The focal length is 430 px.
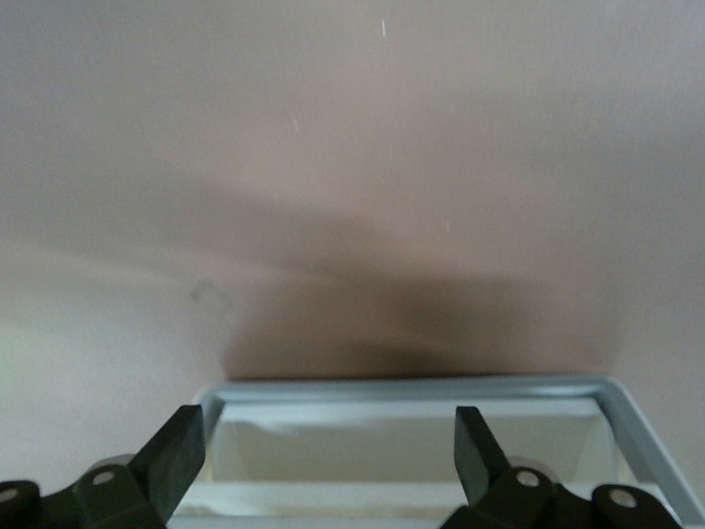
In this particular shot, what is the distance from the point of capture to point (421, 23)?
18.1cm

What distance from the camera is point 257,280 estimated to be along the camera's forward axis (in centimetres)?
26.1

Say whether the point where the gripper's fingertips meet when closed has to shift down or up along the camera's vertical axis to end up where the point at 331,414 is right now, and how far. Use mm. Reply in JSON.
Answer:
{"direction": "down", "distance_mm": 37}

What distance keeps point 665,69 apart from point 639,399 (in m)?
0.215

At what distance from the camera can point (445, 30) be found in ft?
0.597

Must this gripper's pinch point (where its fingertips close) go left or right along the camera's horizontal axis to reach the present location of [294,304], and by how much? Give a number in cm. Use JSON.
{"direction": "left", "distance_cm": 2.8}

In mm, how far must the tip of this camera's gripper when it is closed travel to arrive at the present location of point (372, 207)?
117

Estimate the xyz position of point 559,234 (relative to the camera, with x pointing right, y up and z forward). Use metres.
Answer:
(0.109, 0.019, 0.229)

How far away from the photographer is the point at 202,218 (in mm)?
240

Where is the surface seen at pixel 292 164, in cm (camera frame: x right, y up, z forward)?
(-3.3, 5.4, 22.0)

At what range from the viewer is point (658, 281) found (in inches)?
9.45

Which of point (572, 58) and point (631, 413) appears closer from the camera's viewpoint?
point (572, 58)

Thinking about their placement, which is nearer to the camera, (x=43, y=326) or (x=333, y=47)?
(x=333, y=47)

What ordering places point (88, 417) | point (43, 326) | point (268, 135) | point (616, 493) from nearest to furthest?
1. point (616, 493)
2. point (268, 135)
3. point (43, 326)
4. point (88, 417)

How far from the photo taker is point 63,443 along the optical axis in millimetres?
372

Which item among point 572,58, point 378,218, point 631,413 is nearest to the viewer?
point 572,58

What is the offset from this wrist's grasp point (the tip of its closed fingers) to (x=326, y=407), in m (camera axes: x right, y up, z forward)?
(-0.010, -0.032, 0.127)

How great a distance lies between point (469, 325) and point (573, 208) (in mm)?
92

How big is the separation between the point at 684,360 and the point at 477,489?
9.05 inches

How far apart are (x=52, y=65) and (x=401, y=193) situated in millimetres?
179

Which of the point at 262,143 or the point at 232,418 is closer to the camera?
the point at 262,143

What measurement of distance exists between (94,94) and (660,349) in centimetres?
35.3

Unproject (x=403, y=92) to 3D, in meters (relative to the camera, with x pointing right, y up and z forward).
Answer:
(0.022, 0.082, 0.197)

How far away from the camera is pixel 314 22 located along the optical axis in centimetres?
18.4

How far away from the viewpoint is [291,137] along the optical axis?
0.212 m

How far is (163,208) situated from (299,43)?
0.117 m

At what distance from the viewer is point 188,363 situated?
0.304 m
